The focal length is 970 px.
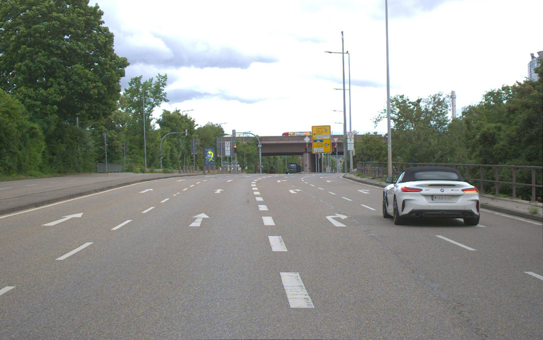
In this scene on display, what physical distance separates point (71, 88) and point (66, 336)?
69.8 metres

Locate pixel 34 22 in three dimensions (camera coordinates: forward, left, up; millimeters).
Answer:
(77236, 18746, 11404)

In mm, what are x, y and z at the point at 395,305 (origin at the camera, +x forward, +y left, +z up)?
(10176, -1322, -1449)

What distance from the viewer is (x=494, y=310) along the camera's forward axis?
987cm

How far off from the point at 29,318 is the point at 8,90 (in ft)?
197

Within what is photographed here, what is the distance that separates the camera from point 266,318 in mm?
9369

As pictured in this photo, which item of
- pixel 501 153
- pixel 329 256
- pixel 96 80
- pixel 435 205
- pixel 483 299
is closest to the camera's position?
pixel 483 299

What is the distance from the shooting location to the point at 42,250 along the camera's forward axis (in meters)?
16.1

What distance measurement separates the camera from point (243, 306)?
10204 millimetres

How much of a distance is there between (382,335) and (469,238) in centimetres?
1054

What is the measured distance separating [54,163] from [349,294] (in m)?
69.3

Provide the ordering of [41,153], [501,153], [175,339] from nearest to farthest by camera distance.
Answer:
[175,339] → [501,153] → [41,153]

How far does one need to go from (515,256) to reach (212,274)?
17.2ft

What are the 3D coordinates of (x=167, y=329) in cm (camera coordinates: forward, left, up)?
(872, 92, -145)

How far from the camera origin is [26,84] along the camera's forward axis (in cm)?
7867

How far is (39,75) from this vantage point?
3011 inches

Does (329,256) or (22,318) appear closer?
(22,318)

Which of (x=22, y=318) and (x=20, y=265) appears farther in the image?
(x=20, y=265)

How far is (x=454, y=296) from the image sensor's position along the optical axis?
10.8 meters

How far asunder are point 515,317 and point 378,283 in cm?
271

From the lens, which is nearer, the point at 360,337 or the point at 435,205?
the point at 360,337

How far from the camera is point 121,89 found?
7995cm

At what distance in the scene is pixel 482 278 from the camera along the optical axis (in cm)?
1247
